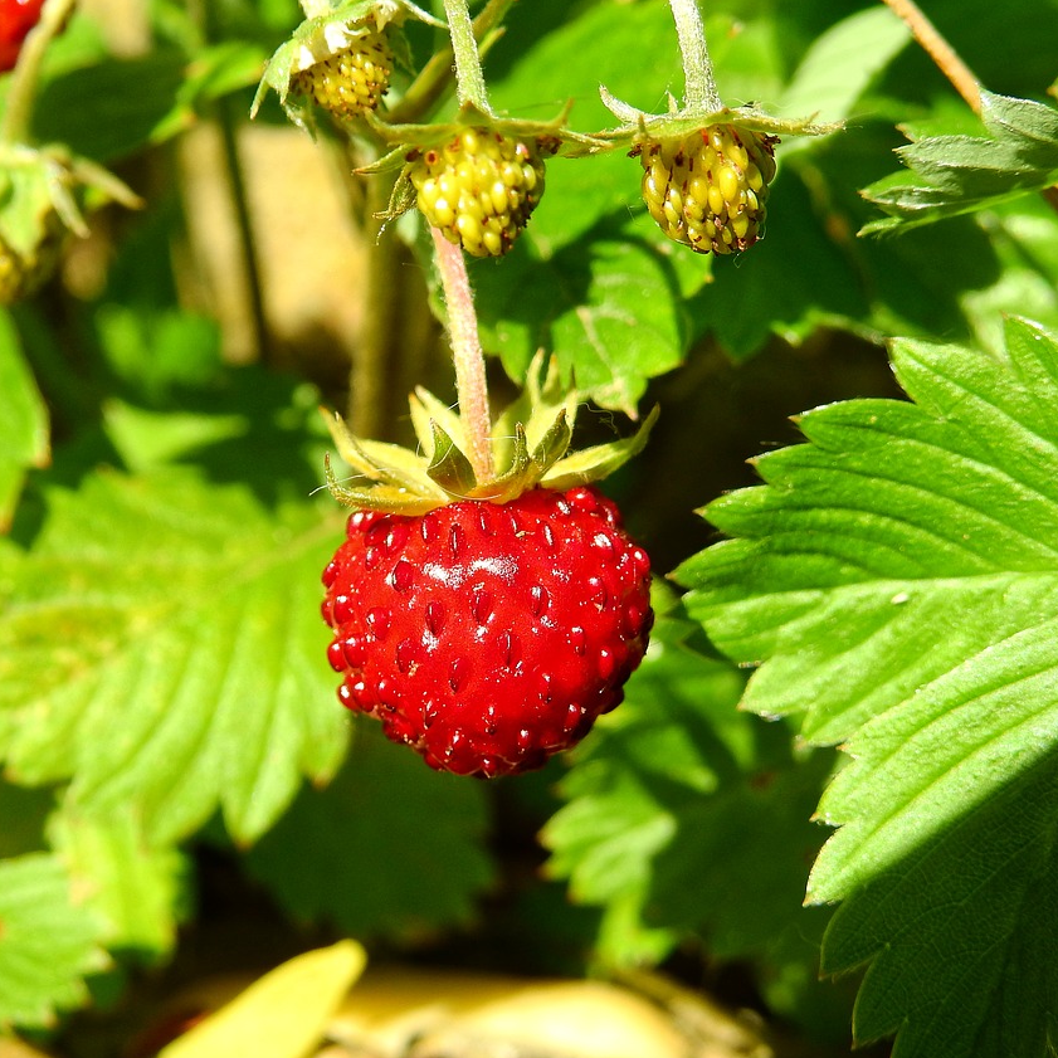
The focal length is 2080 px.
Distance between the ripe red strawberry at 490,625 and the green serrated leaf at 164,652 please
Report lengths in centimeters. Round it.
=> Around 3 centimeters
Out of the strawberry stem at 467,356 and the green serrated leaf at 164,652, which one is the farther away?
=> The green serrated leaf
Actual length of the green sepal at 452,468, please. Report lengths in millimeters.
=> Around 13 millimeters
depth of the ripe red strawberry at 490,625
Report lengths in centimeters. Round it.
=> Around 8 centimeters
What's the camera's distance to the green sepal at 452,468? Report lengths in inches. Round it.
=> Around 3 inches
